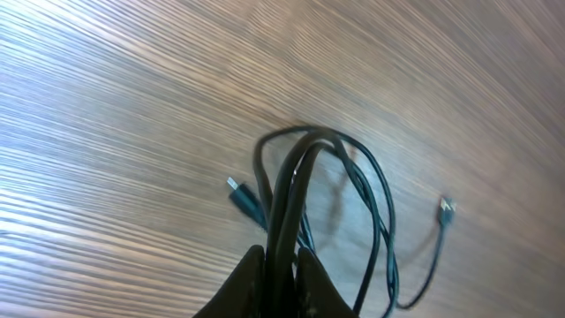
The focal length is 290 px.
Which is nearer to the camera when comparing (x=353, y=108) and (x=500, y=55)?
(x=353, y=108)

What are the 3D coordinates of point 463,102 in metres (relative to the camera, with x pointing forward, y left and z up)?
(0.312, -0.199, 0.063)

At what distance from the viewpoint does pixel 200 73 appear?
0.22 metres

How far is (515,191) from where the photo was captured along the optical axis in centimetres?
38.6

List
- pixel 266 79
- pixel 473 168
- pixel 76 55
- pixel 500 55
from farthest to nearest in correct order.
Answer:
1. pixel 473 168
2. pixel 500 55
3. pixel 266 79
4. pixel 76 55

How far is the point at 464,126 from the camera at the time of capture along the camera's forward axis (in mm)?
323

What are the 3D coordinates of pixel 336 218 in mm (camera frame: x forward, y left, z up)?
(298, -56, -61)

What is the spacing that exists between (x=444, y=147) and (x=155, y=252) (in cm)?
31.5

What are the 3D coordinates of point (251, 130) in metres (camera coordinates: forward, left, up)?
(0.242, 0.027, 0.025)

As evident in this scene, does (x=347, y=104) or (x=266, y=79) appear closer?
(x=266, y=79)

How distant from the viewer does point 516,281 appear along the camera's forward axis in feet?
1.49

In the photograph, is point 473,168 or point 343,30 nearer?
point 343,30

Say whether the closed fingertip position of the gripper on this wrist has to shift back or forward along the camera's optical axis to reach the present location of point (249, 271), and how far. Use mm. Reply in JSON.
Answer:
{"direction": "back", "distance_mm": 22}

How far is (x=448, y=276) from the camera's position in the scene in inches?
15.36

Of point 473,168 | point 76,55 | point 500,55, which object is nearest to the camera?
point 76,55

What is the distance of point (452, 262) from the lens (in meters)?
0.38

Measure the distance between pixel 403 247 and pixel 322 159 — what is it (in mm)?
167

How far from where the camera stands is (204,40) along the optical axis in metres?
0.21

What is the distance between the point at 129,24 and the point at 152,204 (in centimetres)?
13.4

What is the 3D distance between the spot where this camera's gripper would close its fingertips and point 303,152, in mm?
163

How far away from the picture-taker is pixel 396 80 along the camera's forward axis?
276mm

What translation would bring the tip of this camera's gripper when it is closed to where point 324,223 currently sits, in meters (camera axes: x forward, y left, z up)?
(0.199, -0.044, -0.032)

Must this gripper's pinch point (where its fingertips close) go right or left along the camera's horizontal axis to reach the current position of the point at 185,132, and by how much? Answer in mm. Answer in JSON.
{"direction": "left", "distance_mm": 75}

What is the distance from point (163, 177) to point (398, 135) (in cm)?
22.8

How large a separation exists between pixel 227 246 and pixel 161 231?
2.34 inches

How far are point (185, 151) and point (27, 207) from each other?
0.12 m

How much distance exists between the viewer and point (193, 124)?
225 millimetres
